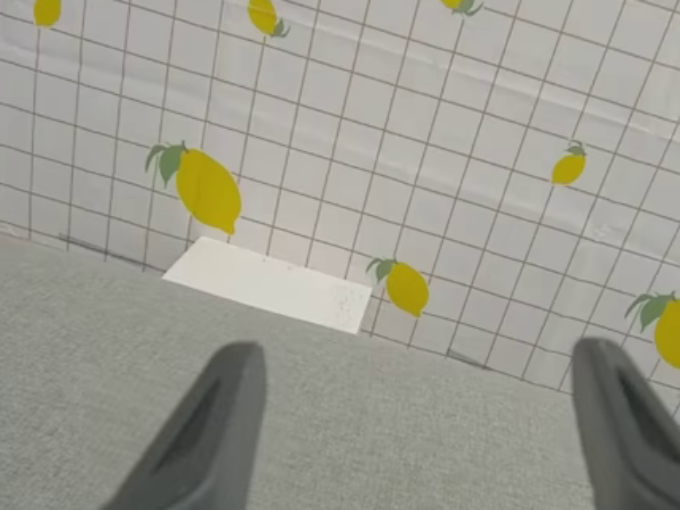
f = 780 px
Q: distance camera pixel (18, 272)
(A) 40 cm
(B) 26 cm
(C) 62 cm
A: A
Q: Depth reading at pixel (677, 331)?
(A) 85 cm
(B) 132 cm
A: A
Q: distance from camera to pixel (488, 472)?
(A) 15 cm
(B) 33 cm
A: B
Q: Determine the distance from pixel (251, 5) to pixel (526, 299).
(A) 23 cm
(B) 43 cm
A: B
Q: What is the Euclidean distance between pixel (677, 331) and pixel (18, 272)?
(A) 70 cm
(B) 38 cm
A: A
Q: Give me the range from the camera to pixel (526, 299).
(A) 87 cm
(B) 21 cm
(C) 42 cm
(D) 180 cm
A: A
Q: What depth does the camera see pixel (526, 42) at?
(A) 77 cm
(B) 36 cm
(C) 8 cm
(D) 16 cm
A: A
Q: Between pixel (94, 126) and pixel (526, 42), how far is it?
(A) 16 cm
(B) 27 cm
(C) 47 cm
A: C
